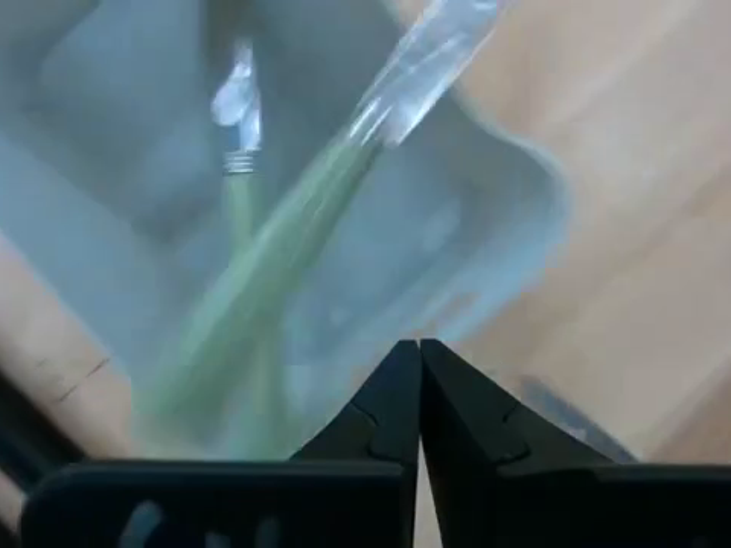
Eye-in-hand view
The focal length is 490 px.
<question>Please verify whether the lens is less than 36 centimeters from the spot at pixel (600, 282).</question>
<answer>yep</answer>
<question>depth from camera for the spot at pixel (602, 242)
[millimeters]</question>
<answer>220</answer>
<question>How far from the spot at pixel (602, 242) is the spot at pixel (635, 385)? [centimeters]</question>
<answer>7.0</answer>
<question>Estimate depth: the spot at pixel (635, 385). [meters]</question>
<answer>0.228</answer>
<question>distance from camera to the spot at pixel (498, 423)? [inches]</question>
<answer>2.6</answer>
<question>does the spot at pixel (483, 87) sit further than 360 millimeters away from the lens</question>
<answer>nope</answer>
